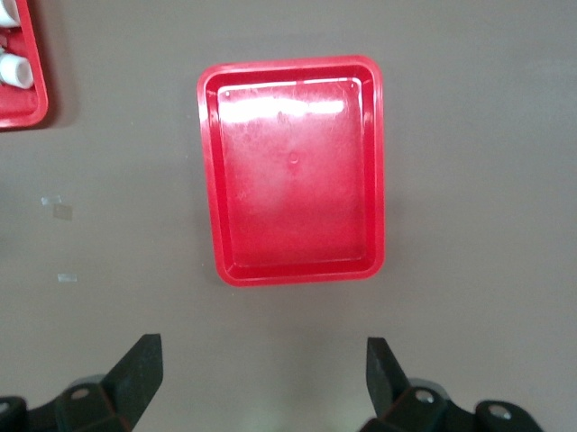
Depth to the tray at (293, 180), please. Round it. 54 centimeters
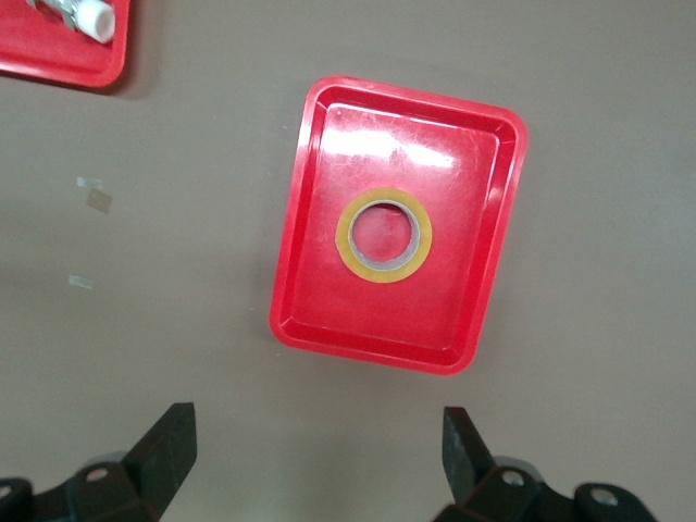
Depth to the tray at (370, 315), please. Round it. 55 centimeters
